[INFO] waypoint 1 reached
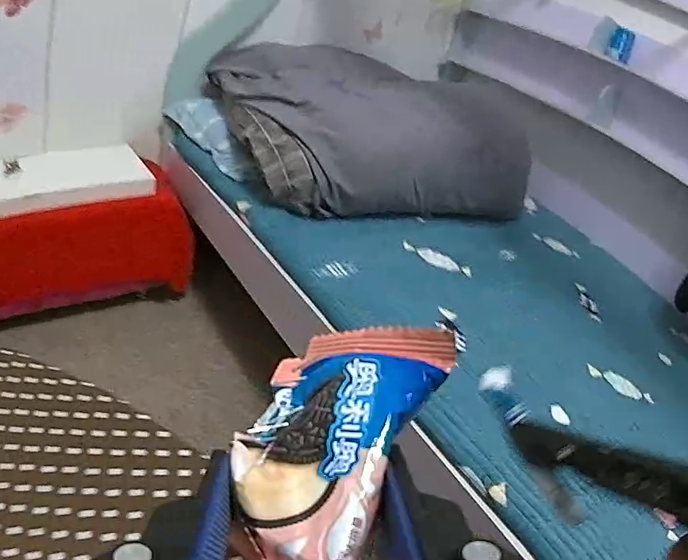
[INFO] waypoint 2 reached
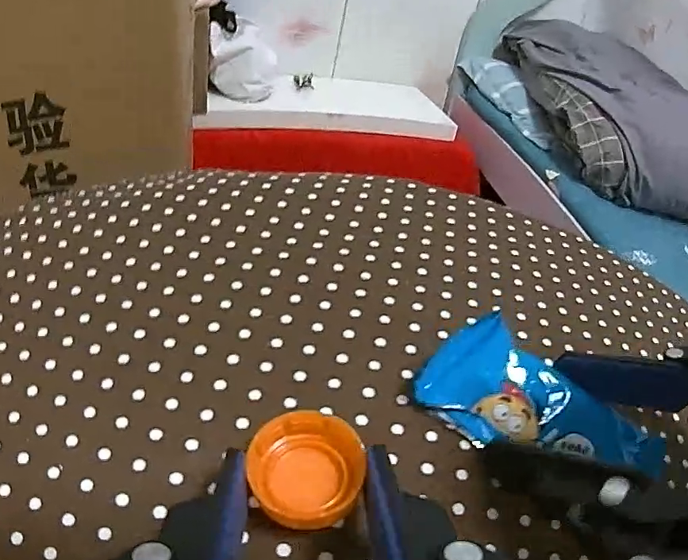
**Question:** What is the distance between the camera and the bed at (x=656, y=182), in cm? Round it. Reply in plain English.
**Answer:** Maybe 96 centimetres.

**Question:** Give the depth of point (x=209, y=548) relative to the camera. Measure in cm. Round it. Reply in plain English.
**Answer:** 8 centimetres or so.

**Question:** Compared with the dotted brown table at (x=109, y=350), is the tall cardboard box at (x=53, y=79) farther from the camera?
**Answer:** yes

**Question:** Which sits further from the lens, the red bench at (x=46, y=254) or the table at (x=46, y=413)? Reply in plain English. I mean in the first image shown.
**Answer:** It's the red bench.

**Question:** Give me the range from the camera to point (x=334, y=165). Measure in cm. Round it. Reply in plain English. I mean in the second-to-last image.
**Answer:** That's 106 centimetres.

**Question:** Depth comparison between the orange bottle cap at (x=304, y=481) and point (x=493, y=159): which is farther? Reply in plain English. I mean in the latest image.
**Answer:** That's point (x=493, y=159).

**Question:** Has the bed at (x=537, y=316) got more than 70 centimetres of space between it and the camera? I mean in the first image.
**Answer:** yes

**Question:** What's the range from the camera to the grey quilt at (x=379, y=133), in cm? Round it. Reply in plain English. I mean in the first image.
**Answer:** It's about 113 centimetres away.

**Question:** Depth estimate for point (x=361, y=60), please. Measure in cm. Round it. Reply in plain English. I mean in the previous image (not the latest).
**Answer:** 155 centimetres, roughly.

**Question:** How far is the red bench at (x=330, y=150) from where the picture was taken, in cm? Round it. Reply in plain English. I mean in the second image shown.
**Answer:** It's 116 centimetres away.

